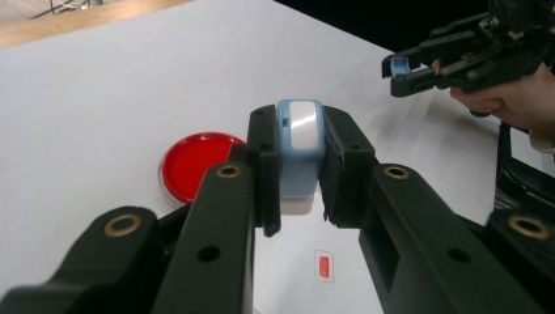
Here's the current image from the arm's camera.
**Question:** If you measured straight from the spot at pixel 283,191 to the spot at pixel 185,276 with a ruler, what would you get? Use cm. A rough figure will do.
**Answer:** 7 centimeters

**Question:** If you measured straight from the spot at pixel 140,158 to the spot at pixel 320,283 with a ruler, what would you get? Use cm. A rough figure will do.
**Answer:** 17 centimeters

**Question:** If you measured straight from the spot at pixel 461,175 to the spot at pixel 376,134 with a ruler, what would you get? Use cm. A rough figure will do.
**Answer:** 9 centimeters

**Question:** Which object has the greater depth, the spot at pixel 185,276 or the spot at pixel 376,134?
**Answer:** the spot at pixel 376,134

